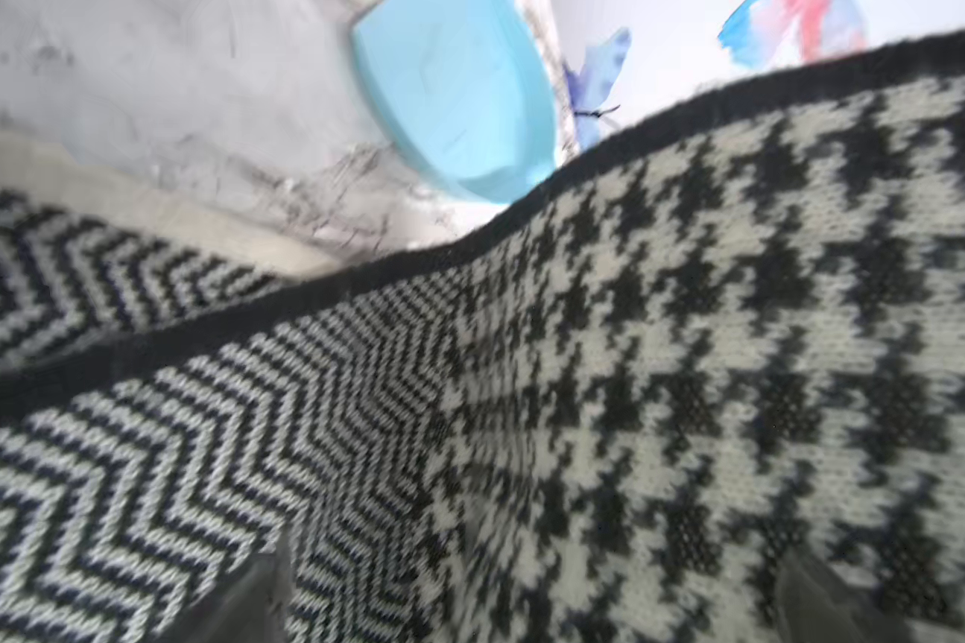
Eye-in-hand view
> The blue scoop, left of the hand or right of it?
Left.
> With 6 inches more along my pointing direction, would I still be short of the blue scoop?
Yes.
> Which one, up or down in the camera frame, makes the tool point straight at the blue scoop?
Up.
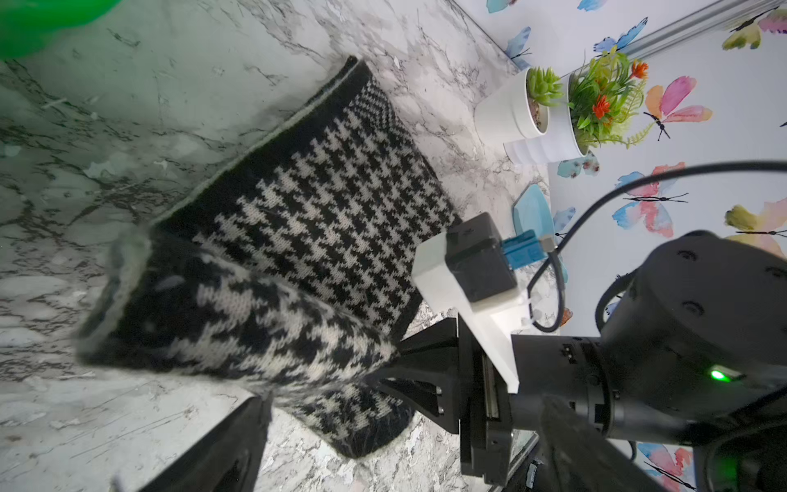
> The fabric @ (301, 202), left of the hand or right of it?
Left.
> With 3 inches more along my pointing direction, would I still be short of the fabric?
Yes.
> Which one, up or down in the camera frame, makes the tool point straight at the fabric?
Up.
